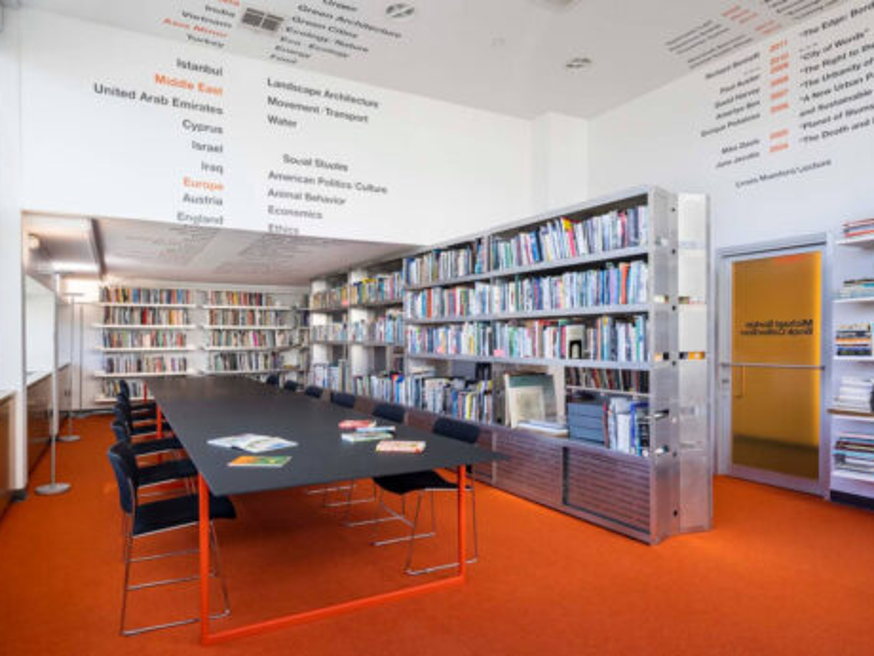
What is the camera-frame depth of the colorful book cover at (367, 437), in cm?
347.3
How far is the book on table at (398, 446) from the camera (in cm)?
317.0
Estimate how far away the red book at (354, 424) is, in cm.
393.1
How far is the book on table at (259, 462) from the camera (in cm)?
280.5
